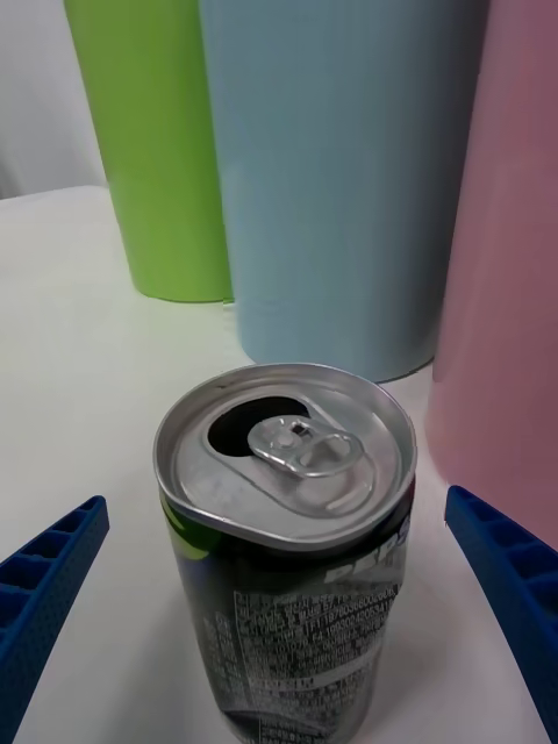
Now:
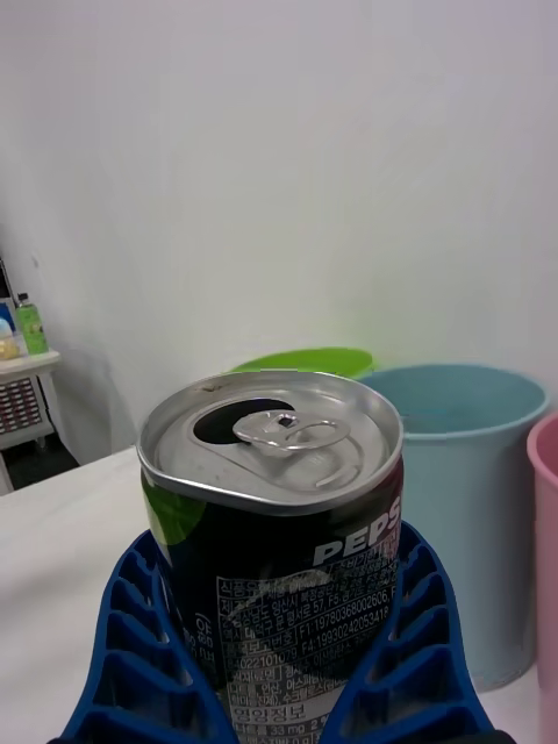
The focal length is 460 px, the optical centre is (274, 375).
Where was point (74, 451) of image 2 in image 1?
out of view
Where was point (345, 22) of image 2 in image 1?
out of view
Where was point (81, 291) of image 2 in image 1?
out of view
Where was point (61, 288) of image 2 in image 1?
out of view
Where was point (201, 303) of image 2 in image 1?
out of view
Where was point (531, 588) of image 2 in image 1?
[452, 240]
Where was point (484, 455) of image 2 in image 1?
out of view
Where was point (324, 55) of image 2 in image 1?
out of view
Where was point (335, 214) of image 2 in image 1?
out of view
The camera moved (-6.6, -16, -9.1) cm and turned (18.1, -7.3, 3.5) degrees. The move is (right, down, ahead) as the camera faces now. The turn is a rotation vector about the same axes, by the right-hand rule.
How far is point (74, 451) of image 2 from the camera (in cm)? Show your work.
In image 1: out of view, so can't triangulate
Depth ~ 285.6 cm
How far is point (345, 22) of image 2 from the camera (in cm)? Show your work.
In image 1: out of view, so can't triangulate
Depth ~ 44.4 cm
